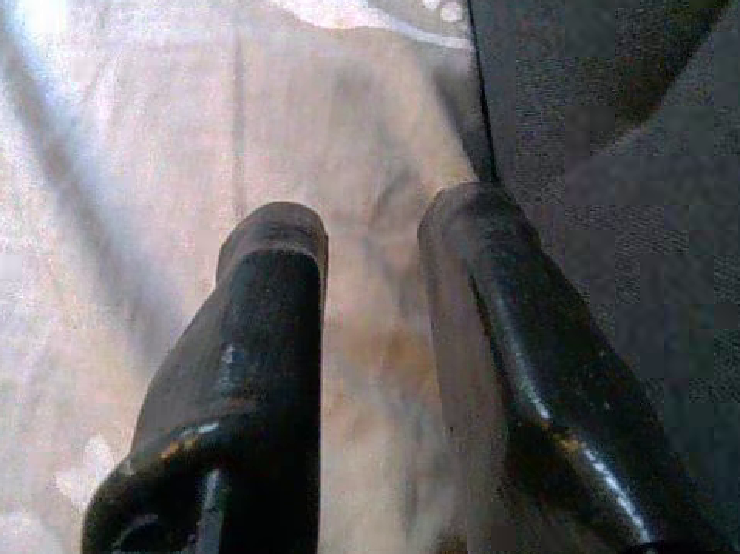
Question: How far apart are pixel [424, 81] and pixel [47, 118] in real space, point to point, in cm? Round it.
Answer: 15

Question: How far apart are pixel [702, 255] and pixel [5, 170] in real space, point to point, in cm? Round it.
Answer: 22

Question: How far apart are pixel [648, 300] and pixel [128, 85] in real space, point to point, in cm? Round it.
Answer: 20

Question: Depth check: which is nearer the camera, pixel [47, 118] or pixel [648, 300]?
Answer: pixel [648, 300]

